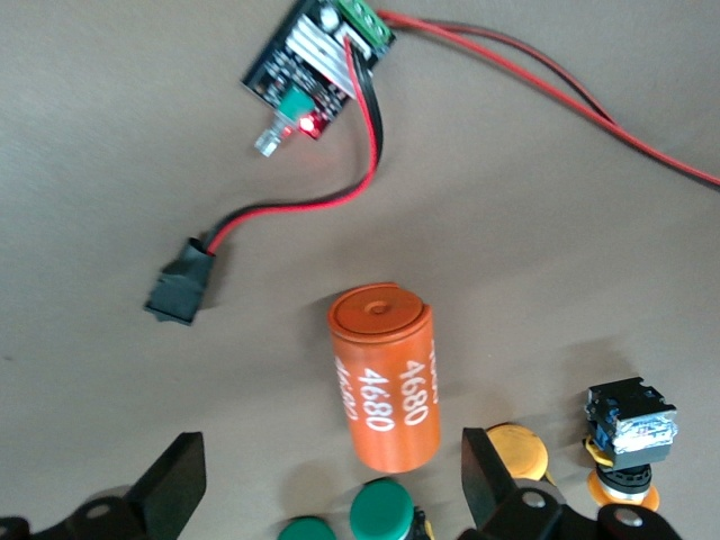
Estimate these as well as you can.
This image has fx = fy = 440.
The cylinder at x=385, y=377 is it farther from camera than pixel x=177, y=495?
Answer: yep
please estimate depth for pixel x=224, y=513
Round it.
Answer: 10 in
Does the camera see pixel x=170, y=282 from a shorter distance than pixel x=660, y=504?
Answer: yep
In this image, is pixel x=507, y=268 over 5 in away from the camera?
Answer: yep
